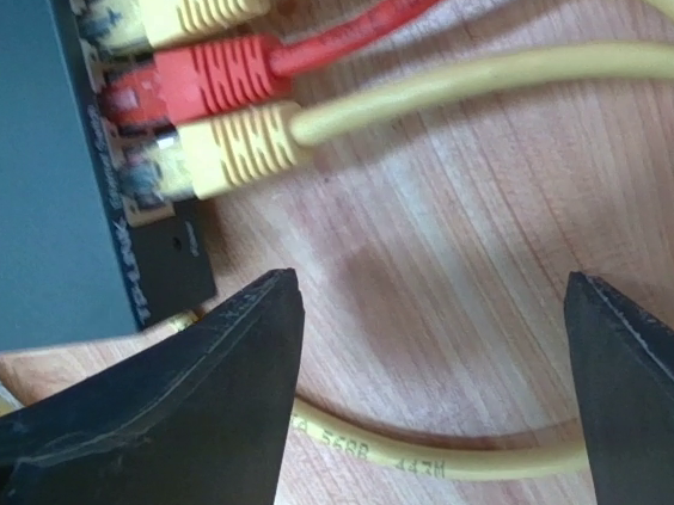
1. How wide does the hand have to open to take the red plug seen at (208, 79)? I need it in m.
0.013 m
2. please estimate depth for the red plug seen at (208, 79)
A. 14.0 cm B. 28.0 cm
A. 14.0 cm
